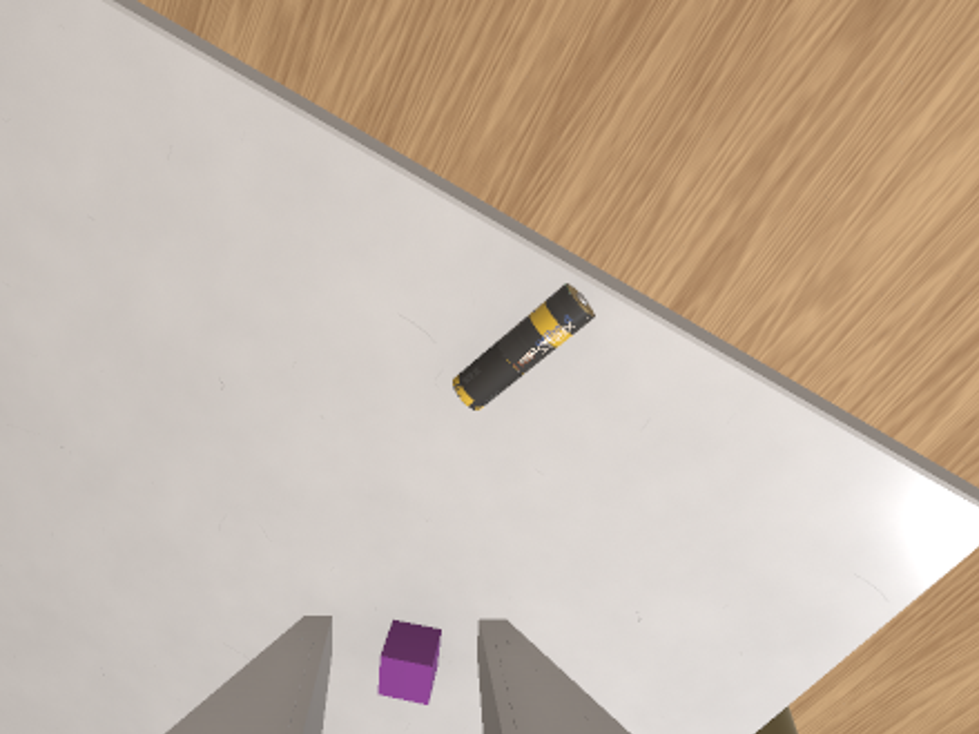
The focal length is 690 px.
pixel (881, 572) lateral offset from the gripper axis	right by 21.2 cm
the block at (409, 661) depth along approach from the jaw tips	19.4 cm
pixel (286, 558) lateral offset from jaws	left by 7.0 cm
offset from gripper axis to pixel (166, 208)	left by 11.0 cm and up by 3.9 cm
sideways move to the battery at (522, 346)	right by 4.5 cm
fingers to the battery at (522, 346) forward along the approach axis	18.6 cm
